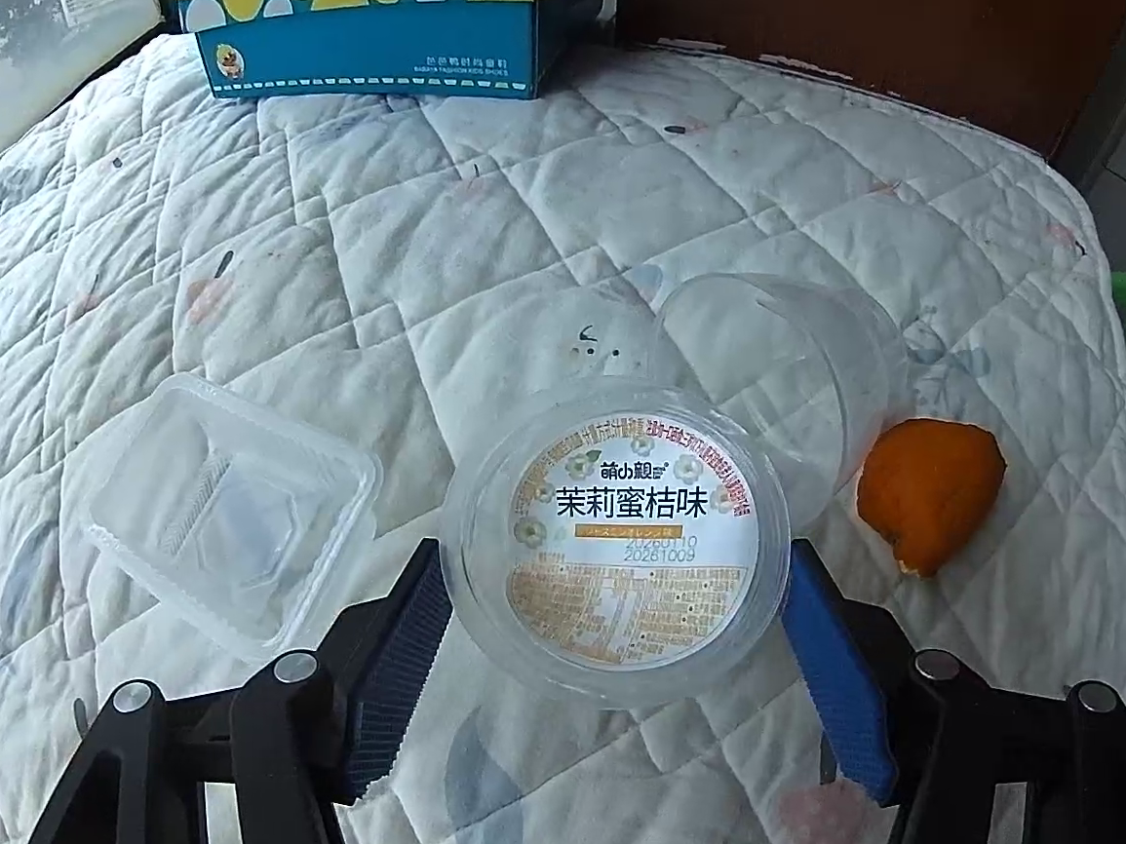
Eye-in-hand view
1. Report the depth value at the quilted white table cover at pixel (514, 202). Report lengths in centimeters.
22.8 cm.
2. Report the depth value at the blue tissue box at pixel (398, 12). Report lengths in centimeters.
23.0 cm.
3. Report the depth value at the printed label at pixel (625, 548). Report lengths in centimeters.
12.6 cm.
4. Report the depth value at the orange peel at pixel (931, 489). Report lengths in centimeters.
14.5 cm.
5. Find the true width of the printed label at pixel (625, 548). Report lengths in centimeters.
5.1 cm.
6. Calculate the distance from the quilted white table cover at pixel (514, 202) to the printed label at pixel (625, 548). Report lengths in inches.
6.1 in.
